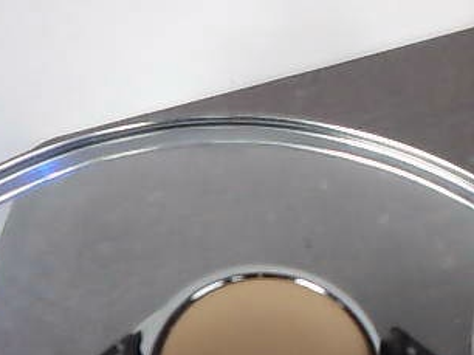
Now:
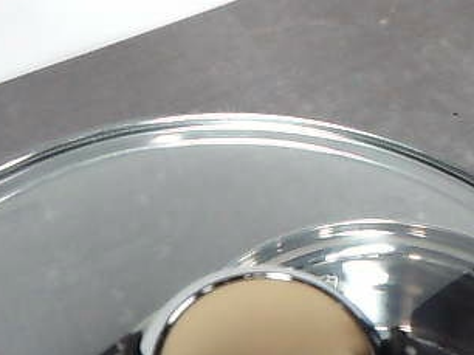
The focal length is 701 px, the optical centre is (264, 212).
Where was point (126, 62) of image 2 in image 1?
[472, 47]
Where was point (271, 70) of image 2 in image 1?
out of view
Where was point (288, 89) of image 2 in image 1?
out of view
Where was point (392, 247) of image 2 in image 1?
out of view
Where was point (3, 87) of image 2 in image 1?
[360, 62]
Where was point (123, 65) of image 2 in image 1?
[468, 50]
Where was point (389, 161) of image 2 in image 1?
out of view
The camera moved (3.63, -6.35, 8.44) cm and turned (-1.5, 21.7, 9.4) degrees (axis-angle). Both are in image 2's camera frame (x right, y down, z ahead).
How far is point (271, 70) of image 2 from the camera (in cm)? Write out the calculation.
In image 1: out of view, so can't triangulate
Depth by eye ≈ 72.7 cm
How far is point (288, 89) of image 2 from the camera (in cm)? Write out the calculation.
In image 1: out of view, so can't triangulate
Depth by eye ≈ 70.5 cm
